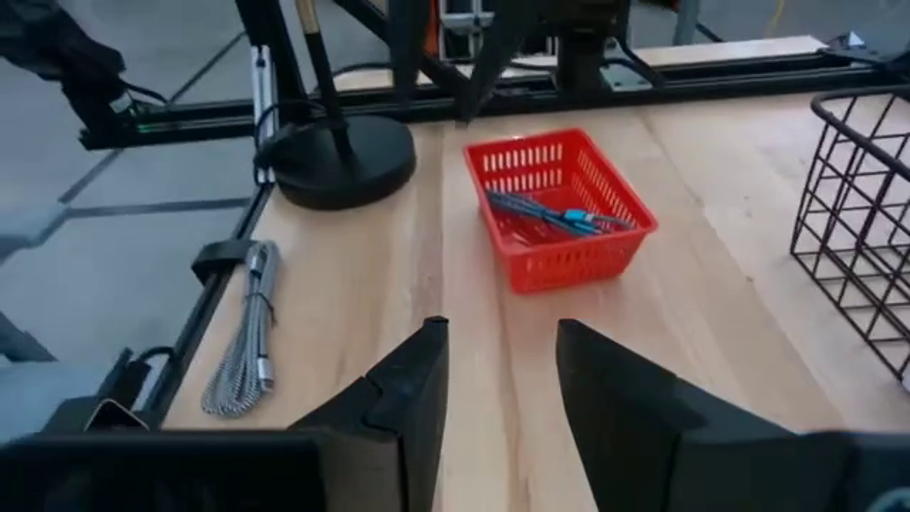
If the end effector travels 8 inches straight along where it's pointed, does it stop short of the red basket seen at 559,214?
yes
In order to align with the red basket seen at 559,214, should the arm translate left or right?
right
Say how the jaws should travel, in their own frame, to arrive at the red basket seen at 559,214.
2.9 inches right, 1.7 inches down, 10.9 inches forward
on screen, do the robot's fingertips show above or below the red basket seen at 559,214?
below
